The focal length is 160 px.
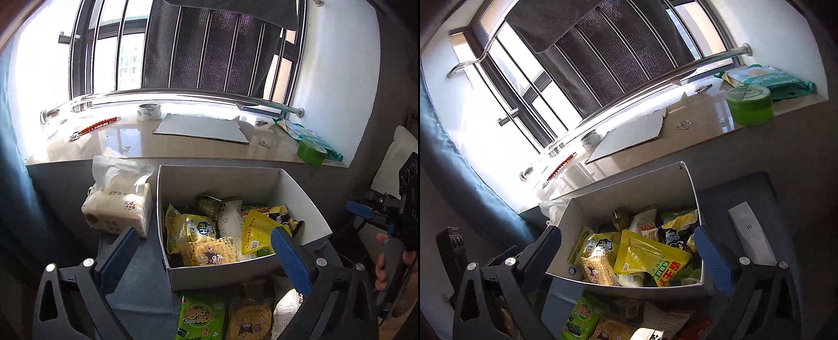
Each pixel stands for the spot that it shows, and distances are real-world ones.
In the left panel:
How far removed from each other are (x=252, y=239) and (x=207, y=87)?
0.654 metres

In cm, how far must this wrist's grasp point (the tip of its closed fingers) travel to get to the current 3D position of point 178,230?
15.1

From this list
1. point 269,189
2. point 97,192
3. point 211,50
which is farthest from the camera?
point 211,50

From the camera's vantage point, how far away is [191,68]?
0.574m

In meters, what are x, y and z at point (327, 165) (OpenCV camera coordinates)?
(0.434, -0.057, 0.452)

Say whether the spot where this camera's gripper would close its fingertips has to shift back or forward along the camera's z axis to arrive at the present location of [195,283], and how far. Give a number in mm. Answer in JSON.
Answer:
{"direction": "forward", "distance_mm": 66}

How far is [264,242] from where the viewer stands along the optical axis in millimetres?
259

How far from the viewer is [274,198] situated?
384 millimetres

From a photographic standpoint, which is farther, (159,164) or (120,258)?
(159,164)

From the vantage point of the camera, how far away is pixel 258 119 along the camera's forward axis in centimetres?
71.2

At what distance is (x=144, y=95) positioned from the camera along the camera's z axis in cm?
58.7

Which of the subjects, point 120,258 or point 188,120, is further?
point 188,120

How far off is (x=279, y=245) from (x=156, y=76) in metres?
0.732

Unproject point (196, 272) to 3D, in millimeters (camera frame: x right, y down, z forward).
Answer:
(-11, 106, 167)

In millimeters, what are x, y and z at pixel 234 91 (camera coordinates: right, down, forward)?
(135, -424, 671)

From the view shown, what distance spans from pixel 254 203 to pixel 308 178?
23.6 cm

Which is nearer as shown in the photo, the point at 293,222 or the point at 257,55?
the point at 293,222

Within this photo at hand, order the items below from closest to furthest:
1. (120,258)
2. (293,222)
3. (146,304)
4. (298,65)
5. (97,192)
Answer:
(120,258), (146,304), (97,192), (293,222), (298,65)

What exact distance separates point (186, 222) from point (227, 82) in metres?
0.652

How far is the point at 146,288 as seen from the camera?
217 mm

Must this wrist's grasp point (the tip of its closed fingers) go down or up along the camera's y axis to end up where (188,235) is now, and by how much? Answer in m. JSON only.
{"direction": "down", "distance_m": 0.055}

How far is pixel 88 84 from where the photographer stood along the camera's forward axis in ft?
1.628

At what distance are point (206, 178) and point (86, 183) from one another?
0.955 feet

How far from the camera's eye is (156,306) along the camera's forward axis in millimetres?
195

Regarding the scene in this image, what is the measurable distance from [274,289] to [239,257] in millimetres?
99

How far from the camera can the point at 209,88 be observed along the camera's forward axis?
0.647 meters

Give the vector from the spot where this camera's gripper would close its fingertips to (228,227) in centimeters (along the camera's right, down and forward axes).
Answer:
(4.4, 5.5, 17.3)
